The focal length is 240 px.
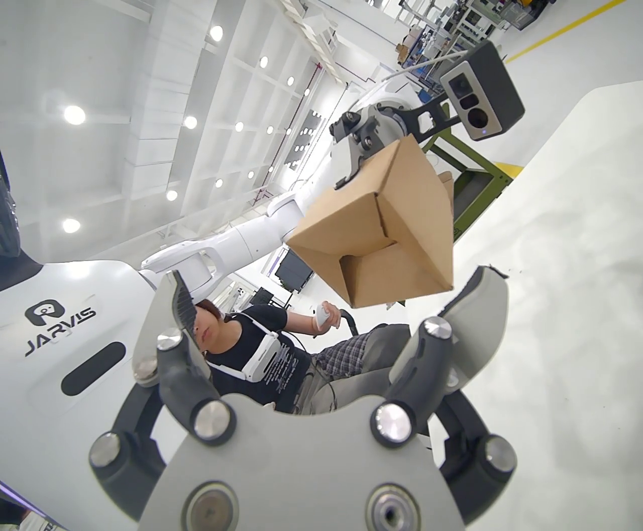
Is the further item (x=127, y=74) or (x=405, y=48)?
(x=405, y=48)

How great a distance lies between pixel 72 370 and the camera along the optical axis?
0.226 metres

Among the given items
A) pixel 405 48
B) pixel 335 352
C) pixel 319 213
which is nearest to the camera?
pixel 319 213

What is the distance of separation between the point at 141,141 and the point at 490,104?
14.350 ft

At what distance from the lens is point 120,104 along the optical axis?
301.1 centimetres

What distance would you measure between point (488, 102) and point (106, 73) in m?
4.192

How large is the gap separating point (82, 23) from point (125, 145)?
4.852ft

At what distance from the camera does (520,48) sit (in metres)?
2.114

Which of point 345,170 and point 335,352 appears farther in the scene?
point 335,352

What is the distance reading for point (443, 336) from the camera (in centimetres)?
7.2

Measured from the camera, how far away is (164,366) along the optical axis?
0.066 metres

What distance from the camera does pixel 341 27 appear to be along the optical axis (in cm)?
388.9

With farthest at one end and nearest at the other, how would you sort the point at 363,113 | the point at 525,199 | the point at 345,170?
the point at 525,199 → the point at 363,113 → the point at 345,170

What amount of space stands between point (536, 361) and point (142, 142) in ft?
14.740

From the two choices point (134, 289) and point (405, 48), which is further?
point (405, 48)

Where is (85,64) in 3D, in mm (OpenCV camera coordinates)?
(-2620, -2123, 2440)

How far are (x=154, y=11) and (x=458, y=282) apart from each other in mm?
4363

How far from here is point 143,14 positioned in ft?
8.578

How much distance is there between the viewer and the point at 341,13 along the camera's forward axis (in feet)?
12.487

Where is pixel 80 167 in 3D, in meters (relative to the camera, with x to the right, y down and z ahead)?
(-3.109, -1.109, 2.978)

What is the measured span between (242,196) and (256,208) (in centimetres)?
46.9

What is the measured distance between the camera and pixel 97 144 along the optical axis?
301.6 cm

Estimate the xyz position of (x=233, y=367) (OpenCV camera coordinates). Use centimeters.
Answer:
(-26.3, 36.8, 75.1)
